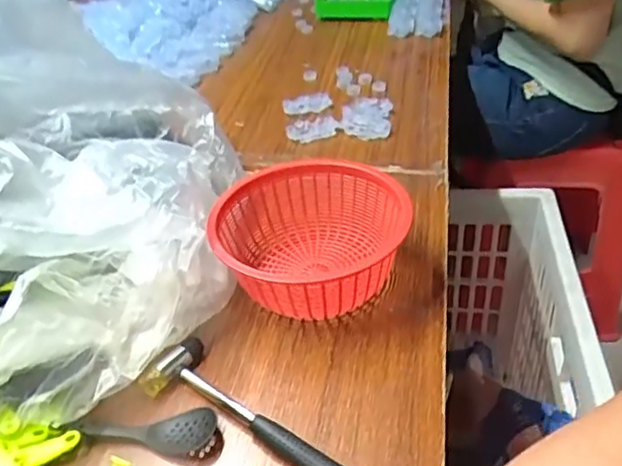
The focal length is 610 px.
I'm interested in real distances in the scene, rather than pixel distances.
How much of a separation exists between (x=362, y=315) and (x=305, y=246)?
4.63 inches

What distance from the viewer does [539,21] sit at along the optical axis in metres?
0.948

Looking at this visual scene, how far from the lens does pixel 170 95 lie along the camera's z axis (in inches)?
25.55

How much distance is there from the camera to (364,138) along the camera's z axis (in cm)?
81.2

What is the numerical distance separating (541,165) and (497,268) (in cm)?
21.5

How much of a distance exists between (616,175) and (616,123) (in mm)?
112

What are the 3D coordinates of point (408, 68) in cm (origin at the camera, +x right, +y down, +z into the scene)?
(15.0, -25.3, 93.8)

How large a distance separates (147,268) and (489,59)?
2.864 ft

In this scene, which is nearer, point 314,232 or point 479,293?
point 314,232

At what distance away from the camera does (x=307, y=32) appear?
3.672 ft

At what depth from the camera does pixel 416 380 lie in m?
0.497

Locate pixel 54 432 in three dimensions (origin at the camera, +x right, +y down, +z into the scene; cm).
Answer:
(-20.0, 15.5, 47.7)

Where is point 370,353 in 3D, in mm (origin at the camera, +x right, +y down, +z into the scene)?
(51, 103, 524)

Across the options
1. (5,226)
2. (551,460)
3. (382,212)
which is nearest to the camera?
(551,460)

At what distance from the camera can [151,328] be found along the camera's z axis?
0.512 m

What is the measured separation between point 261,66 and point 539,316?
613mm

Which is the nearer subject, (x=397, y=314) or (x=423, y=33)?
(x=397, y=314)

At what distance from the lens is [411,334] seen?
53.6cm

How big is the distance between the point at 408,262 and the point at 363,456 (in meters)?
0.223

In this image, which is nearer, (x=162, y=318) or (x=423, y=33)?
(x=162, y=318)

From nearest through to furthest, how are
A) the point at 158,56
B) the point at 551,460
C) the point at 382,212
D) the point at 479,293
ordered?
the point at 551,460
the point at 382,212
the point at 158,56
the point at 479,293

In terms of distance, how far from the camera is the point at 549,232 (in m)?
0.893

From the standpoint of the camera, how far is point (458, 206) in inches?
40.34
